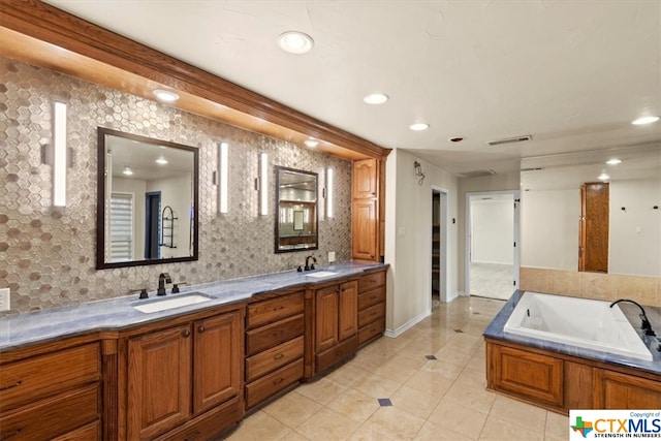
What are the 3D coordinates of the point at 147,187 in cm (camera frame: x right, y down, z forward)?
(-139, -25, 224)

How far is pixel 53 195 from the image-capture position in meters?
1.74

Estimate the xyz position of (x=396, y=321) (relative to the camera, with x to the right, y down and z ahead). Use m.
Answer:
(0.87, 1.34, 3.90)

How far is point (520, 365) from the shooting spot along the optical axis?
251cm

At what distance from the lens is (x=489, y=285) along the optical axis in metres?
7.11

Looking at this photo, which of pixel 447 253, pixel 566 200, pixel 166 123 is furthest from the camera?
pixel 447 253

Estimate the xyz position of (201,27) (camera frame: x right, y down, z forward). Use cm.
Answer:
(-63, -95, 146)

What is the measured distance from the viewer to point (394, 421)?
7.20 feet

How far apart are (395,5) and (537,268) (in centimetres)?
402

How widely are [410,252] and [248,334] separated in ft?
8.83

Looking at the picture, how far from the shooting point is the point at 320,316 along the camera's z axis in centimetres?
281

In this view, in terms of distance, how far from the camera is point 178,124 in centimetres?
235

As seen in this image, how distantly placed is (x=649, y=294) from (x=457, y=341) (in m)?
2.14

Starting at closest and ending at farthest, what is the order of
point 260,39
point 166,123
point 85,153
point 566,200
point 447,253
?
1. point 260,39
2. point 85,153
3. point 166,123
4. point 566,200
5. point 447,253

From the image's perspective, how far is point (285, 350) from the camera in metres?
2.51

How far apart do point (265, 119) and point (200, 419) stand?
7.24 ft

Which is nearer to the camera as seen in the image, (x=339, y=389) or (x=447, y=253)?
(x=339, y=389)

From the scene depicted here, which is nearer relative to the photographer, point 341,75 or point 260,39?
point 260,39

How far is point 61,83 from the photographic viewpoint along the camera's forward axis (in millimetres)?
1779

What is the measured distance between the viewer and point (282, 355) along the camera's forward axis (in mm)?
2479

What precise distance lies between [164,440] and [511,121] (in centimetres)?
357

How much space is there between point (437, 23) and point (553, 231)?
12.2ft
